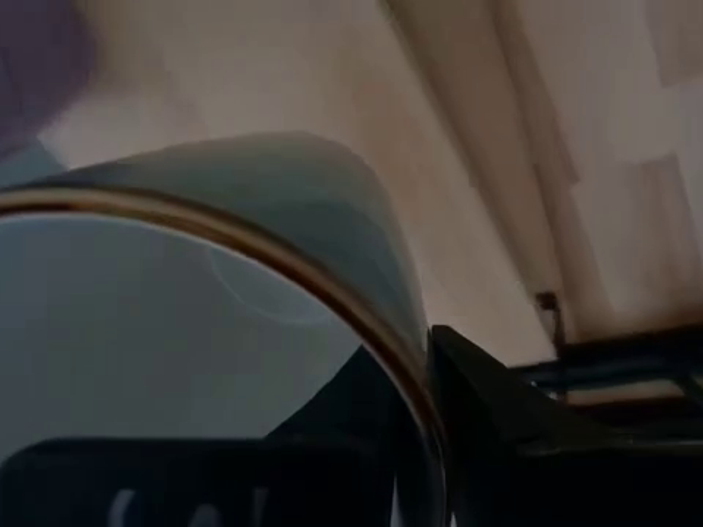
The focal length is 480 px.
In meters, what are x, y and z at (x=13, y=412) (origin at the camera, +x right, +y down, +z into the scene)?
(-0.084, 0.037, 0.121)

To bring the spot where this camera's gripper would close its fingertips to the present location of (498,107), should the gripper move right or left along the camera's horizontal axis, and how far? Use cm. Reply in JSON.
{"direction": "right", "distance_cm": 5.2}

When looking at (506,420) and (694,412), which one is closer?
(506,420)

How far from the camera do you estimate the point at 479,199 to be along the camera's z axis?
7.79 inches

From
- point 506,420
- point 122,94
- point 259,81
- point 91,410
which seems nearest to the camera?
point 506,420

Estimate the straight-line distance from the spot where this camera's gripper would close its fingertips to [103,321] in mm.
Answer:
88

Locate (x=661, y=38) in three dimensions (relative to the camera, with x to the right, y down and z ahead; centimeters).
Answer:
(12.3, -8.9, 18.1)

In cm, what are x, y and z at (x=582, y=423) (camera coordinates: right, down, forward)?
(3.1, 2.1, 6.1)

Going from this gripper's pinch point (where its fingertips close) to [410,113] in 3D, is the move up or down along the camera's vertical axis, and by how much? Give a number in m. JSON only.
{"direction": "up", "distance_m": 0.079}

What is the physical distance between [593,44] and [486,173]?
72mm

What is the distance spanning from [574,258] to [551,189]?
0.140 ft

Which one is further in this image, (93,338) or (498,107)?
(498,107)

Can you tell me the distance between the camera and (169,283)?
0.14 metres

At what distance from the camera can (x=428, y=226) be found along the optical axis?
0.21m

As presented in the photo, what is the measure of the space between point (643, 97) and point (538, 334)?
0.12 m

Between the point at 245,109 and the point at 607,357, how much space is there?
23.2cm

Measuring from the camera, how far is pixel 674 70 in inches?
7.30

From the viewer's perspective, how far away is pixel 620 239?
232mm

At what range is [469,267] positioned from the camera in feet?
0.71

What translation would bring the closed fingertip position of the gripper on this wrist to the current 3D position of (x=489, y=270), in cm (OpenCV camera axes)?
(4.7, -1.7, 10.6)

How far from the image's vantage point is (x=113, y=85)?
220mm

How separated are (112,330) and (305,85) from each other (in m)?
0.12

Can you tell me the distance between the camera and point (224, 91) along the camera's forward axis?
0.674 ft

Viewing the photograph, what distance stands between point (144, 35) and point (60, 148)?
88 mm

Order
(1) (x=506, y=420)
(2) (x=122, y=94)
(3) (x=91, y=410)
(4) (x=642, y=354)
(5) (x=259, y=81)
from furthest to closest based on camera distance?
(4) (x=642, y=354), (2) (x=122, y=94), (5) (x=259, y=81), (3) (x=91, y=410), (1) (x=506, y=420)

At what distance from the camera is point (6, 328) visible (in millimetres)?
117

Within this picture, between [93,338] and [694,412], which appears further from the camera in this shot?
[694,412]
